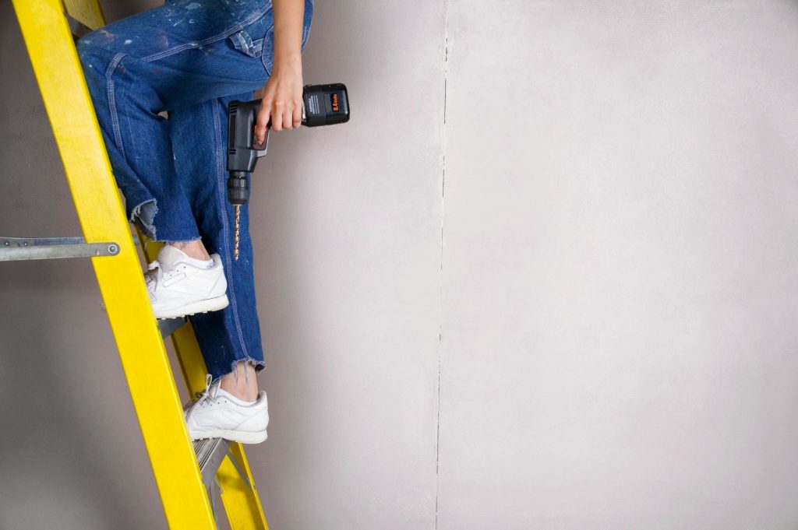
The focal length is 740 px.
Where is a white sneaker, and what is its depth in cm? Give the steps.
Position in the image: (227, 416)
Opposite edges: (184, 410), (268, 422)
Size in the image = sqrt((268 - 184)^2 + (422 - 410)^2) = 85 px
True size ≈ 17.2 cm
Depth = focal length * true size / size in the image = 740 * 17.2 / 85 = 149.7 cm
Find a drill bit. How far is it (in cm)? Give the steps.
Position in the image: (236, 232)
Opposite edges: (235, 260), (238, 205)
Size in the image = sqrt((238 - 235)^2 + (260 - 205)^2) = 55 px
True size ≈ 10.9 cm
Depth = focal length * true size / size in the image = 740 * 10.9 / 55 = 146.7 cm
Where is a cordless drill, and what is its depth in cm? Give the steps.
Position in the image: (250, 152)
Opposite edges: (227, 178), (339, 83)
Size in the image = sqrt((339 - 227)^2 + (178 - 83)^2) = 147 px
True size ≈ 27.5 cm
Depth = focal length * true size / size in the image = 740 * 27.5 / 147 = 138.4 cm
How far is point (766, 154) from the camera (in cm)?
184.3
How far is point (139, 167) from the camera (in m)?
1.32
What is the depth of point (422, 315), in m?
1.94
